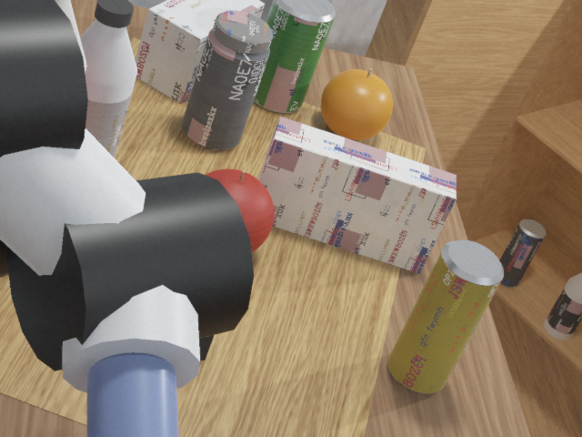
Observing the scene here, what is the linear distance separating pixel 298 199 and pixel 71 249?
0.455 m

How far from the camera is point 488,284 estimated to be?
3.096 feet

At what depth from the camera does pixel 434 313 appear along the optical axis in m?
0.968

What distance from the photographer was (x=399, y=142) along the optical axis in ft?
4.351

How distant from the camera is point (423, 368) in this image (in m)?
0.997

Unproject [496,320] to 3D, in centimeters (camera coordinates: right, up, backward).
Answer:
(37.8, -18.9, -222.1)

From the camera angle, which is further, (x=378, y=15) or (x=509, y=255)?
(x=378, y=15)

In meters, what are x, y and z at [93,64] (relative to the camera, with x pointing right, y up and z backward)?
(-0.163, 0.127, -0.990)

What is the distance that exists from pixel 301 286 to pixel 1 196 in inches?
17.76

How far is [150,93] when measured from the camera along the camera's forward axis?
4.109 feet

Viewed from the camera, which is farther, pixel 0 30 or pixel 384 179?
pixel 384 179

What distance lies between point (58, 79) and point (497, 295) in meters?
1.715

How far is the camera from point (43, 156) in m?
0.670

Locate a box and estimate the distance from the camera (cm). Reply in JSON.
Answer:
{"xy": [356, 195], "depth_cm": 110.5}

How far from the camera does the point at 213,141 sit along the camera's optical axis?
1192mm

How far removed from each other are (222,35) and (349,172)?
0.180m

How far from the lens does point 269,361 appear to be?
3.258 feet
